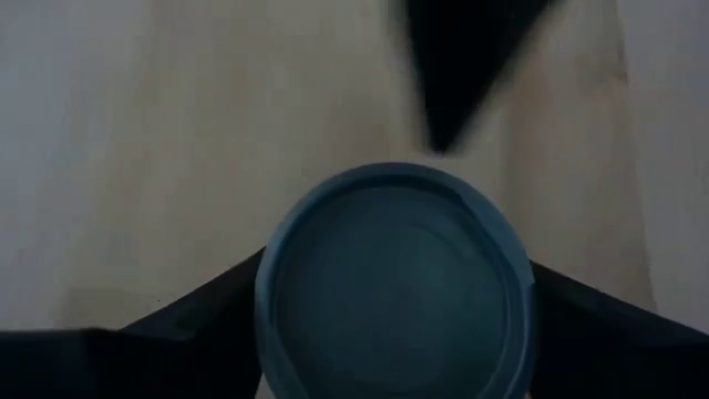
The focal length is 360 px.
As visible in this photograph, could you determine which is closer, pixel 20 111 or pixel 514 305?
pixel 514 305

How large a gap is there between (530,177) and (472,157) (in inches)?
0.87

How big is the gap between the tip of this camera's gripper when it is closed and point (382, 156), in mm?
39

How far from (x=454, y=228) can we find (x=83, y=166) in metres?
0.121

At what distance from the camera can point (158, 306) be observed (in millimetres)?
110

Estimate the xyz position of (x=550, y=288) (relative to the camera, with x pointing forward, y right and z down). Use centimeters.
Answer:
(7.7, 4.2, 1.8)

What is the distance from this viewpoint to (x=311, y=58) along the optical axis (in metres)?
0.135

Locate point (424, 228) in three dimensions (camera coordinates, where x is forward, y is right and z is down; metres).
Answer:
(0.087, 0.016, 0.006)

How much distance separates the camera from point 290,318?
0.083 meters

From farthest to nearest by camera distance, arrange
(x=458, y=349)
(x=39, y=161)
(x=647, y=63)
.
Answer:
(x=647, y=63) > (x=39, y=161) > (x=458, y=349)

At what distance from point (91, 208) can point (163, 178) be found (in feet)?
0.079

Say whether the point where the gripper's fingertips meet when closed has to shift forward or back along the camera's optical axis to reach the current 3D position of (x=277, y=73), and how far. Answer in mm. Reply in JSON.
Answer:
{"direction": "forward", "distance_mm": 23}

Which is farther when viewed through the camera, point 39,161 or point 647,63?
point 647,63

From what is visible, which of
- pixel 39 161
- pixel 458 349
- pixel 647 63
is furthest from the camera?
pixel 647 63

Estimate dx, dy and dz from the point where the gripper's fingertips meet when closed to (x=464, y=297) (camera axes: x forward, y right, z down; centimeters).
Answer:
(-2.5, 1.5, 0.3)

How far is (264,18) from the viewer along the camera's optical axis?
138 mm

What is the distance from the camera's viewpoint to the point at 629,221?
0.128m

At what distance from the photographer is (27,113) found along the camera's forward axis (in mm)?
122

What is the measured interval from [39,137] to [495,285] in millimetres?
151

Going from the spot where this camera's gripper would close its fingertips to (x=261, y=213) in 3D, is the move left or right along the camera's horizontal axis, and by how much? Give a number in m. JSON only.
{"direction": "left", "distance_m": 0.042}

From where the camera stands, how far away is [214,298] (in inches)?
2.72

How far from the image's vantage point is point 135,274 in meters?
0.112

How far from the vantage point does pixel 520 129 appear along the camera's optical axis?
0.438ft

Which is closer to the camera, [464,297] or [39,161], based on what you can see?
[464,297]

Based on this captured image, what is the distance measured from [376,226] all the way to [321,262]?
0.051 feet

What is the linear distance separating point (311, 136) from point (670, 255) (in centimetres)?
13.4

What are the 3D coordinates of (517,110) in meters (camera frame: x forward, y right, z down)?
(0.135, 0.061, -0.035)
